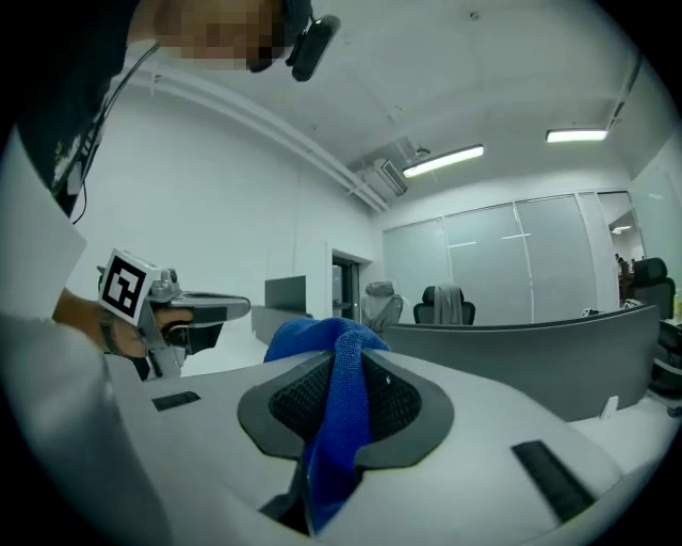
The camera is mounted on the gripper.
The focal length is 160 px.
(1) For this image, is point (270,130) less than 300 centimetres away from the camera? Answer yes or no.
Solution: Yes.
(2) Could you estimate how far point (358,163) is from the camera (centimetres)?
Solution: Point (358,163) sits about 263.2 centimetres away.
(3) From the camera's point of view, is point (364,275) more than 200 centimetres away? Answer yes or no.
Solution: Yes.
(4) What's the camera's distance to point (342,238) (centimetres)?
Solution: That's 252.4 centimetres.
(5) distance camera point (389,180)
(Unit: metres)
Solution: It's 2.545 metres away.
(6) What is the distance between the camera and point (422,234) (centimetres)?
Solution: It's about 259.7 centimetres away.
